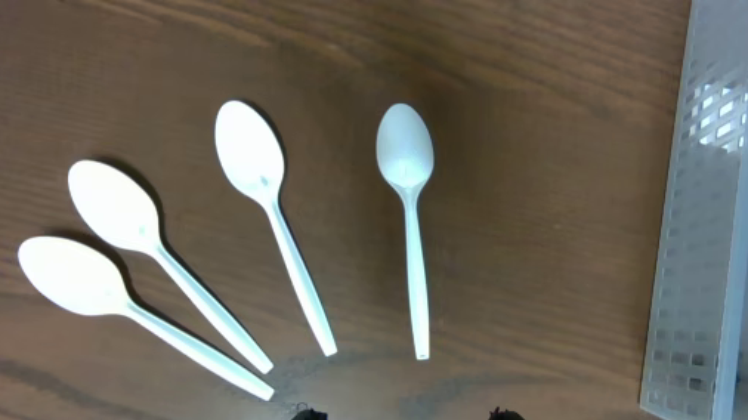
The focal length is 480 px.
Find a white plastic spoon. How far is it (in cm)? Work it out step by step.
Location: (114, 204)
Edges: (74, 165), (272, 363)
Size in pixels = sqrt((272 - 74)^2 + (363 - 165)^2) = 280 px
Physical size ≈ 17.2 cm
Depth = focal length * physical size / size in pixels = 480 * 17.2 / 280 = 29.5 cm
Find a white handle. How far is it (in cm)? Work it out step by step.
Location: (197, 349)
Edges: (127, 307), (271, 395)
Size in pixels = sqrt((271 - 127)^2 + (395 - 307)^2) = 169 px
Physical size ≈ 10.2 cm
Depth = focal length * physical size / size in pixels = 480 * 10.2 / 169 = 29.0 cm
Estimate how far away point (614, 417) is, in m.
0.31
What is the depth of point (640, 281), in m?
0.32
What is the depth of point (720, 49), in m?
0.30
